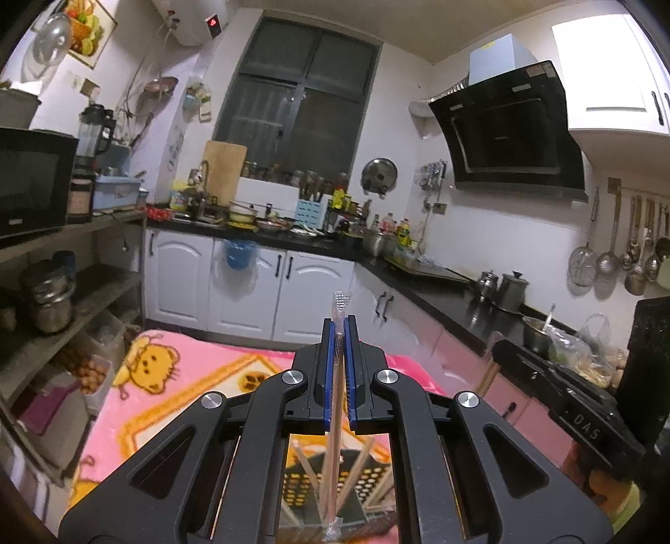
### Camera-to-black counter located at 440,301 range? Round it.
86 centimeters

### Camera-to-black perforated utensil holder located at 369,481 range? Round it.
25 centimeters

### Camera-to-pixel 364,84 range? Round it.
184 centimeters

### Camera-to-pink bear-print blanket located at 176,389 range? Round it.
40 centimeters

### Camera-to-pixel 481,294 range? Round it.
102 centimeters

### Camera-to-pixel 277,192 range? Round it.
181 centimeters

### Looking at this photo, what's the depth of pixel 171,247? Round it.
121 centimeters

